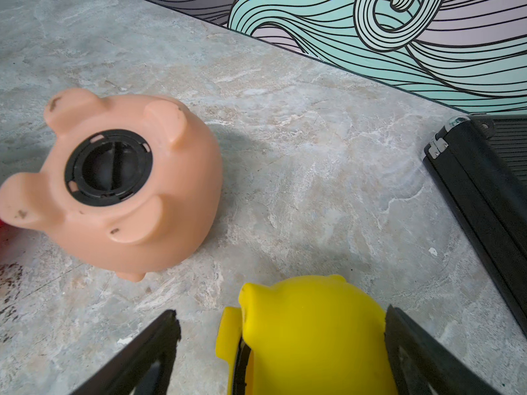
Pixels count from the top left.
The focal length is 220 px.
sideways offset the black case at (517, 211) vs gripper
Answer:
Maybe 20.9 cm to the right.
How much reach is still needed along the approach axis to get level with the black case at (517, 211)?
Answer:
10.5 cm in the pointing direction.
